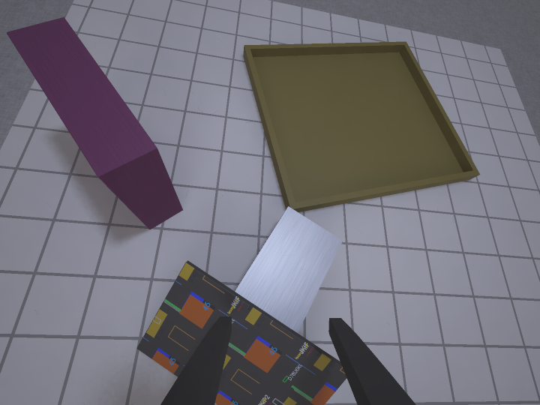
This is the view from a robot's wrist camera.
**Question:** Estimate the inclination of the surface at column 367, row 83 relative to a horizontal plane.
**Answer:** 0 deg.

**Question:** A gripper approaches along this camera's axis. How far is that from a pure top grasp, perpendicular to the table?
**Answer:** 23 deg.

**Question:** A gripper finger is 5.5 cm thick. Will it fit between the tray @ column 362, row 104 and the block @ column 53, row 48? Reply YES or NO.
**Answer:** YES.

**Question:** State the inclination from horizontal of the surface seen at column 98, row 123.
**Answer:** 0 deg.

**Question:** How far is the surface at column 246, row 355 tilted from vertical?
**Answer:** 55 deg.

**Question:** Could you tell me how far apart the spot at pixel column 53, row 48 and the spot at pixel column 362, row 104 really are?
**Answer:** 29.4 cm.

